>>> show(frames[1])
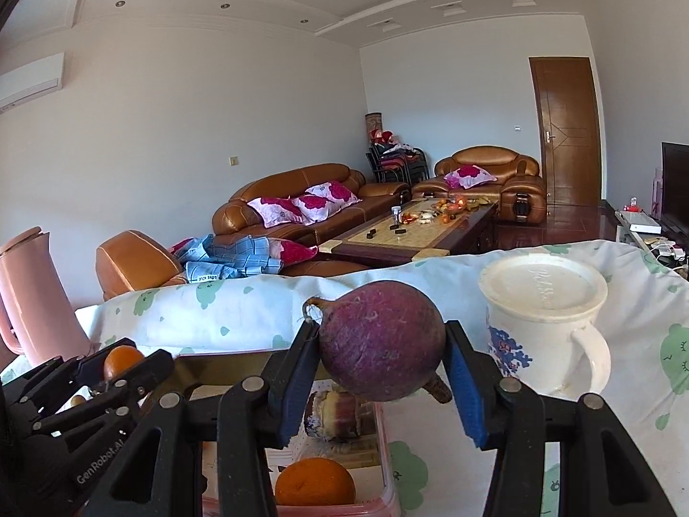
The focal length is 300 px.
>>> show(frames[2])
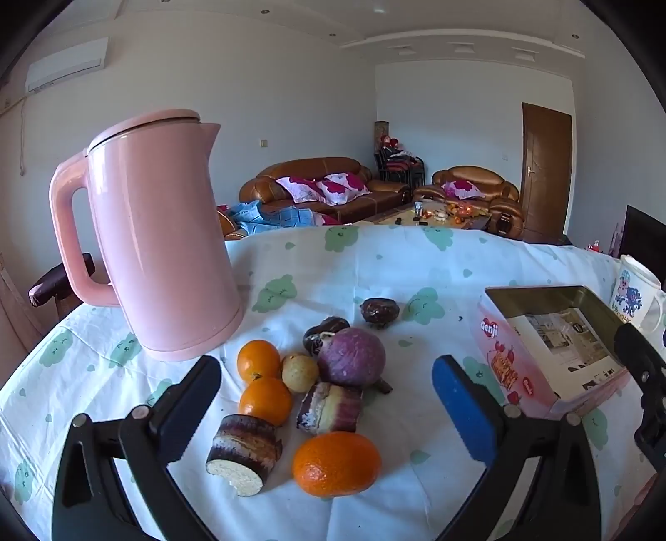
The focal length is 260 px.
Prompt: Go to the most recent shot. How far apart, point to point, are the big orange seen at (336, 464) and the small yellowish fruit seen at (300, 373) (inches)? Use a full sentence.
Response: From the big orange seen at (336, 464) to the small yellowish fruit seen at (300, 373) it is 2.8 inches.

